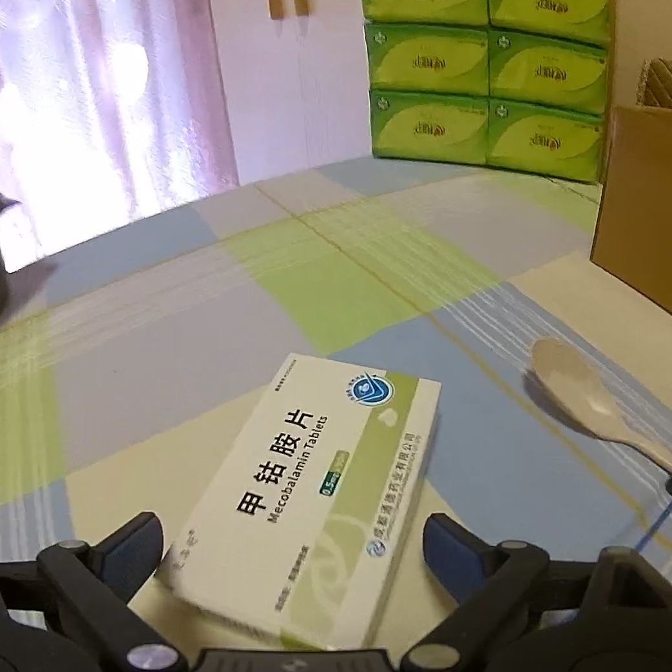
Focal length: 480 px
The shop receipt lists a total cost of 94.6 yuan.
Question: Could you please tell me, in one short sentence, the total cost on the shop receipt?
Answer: The total cost on the receipt is 94.6 yuan.

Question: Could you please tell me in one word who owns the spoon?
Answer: Unknown

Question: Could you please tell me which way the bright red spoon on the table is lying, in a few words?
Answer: The spoon is beige, not red.

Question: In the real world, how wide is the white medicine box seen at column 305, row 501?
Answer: Around 7.0 centimeters.

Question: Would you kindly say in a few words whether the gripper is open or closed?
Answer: The gripper is open.

